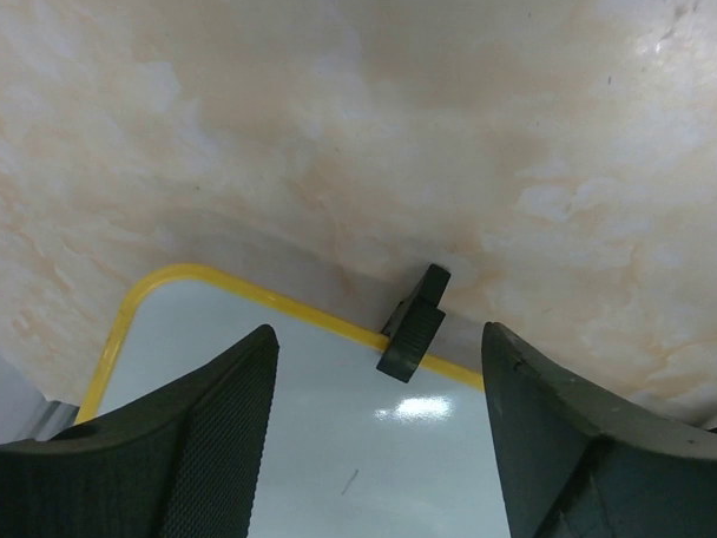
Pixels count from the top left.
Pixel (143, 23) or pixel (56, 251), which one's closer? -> Pixel (143, 23) is nearer.
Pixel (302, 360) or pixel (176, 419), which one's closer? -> Pixel (176, 419) is nearer.
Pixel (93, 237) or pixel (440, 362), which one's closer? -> Pixel (440, 362) is nearer.
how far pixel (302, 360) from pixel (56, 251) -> Approximately 16.3 cm.
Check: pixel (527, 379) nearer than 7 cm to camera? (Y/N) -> N
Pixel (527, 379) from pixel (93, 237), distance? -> About 22.6 cm apart.
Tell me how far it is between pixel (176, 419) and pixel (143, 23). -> Around 12.7 cm.
